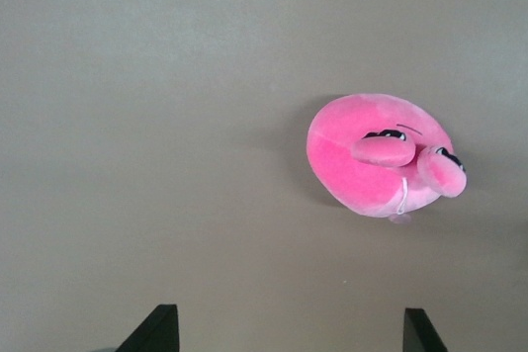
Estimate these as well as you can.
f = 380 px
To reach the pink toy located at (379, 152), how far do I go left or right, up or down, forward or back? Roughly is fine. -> Right 7 cm, up 8 cm, forward 21 cm.
